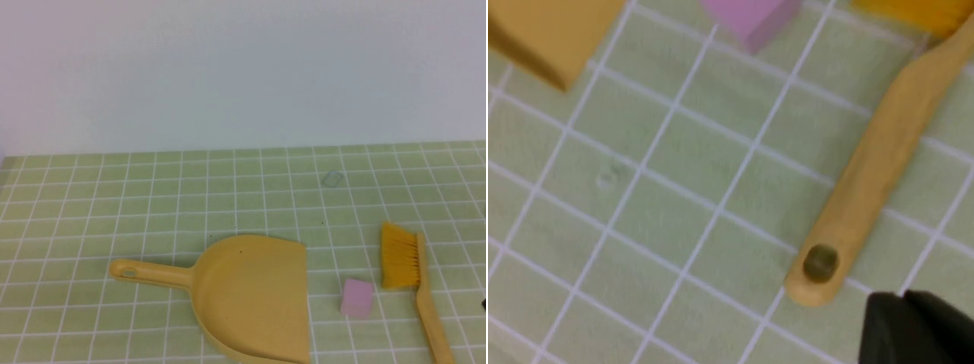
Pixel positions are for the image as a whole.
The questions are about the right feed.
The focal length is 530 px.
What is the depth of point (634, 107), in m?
0.286
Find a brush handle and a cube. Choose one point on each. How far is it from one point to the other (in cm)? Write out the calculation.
Brush handle: pixel (820, 271), depth ~ 27.1 cm
Cube: pixel (748, 1), depth ~ 27.4 cm
Difference across the image ~ 14.3 cm
Depth difference = 27.4 - 27.1 = 0.3 cm
Total distance = sqrt(difference across the image**2 + depth difference**2) = sqrt(14.3**2 + 0.3**2) = 14.3 cm
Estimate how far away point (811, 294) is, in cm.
26.8
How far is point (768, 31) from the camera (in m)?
0.275
